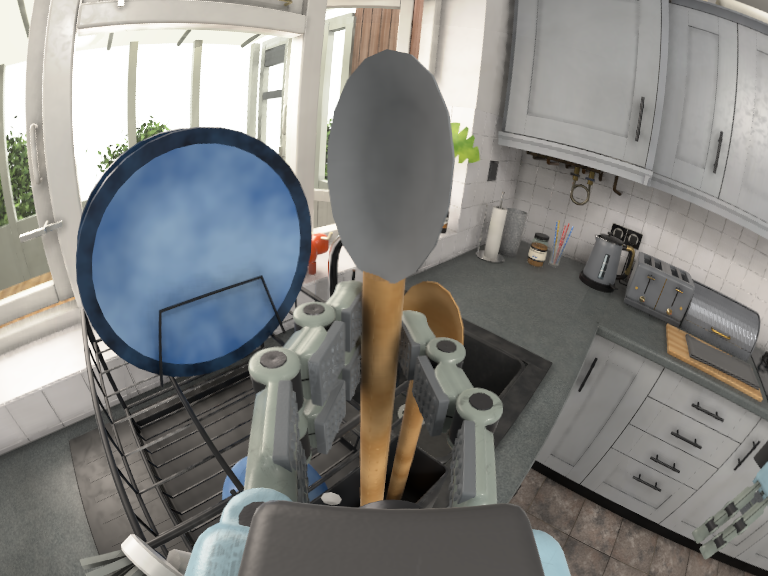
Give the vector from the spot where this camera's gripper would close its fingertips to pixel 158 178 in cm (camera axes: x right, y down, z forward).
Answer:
(-19.9, -11.8, 9.8)

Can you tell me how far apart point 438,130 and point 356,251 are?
0.05 m

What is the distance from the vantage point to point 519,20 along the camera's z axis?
0.95 m

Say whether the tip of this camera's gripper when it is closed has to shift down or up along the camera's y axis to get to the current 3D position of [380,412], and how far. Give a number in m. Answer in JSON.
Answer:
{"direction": "down", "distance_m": 0.037}

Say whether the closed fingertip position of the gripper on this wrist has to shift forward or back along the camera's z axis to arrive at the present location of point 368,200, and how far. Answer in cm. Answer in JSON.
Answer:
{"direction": "back", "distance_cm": 2.1}

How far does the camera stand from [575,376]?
2.504 ft

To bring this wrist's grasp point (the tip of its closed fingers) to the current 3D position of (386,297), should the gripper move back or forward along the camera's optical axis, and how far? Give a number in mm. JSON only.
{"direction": "back", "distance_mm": 23}

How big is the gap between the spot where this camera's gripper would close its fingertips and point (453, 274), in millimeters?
1129

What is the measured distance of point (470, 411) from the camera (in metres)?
0.09

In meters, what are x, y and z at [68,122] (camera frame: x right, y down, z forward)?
(-0.633, -0.332, 0.406)

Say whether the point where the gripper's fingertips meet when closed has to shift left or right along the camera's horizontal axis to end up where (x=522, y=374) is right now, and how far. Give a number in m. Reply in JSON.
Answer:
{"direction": "right", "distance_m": 0.335}

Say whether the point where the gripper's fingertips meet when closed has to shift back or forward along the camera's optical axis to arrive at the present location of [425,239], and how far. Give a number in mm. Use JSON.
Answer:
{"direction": "back", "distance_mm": 38}

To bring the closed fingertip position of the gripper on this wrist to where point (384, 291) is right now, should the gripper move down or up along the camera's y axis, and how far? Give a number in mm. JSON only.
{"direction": "up", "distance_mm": 20}

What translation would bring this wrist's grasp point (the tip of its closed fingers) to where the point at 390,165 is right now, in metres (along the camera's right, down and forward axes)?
(0.004, -0.064, -0.030)

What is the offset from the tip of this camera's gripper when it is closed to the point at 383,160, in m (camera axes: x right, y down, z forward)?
(0.001, -0.066, -0.030)

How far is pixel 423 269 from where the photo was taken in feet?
4.06

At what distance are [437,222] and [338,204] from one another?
43mm

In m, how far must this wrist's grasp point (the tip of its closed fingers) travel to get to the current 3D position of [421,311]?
0.08

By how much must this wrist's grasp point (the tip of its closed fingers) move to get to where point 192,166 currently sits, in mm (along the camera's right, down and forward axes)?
(-175, -133, 119)

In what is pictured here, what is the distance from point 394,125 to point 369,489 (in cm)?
19.9
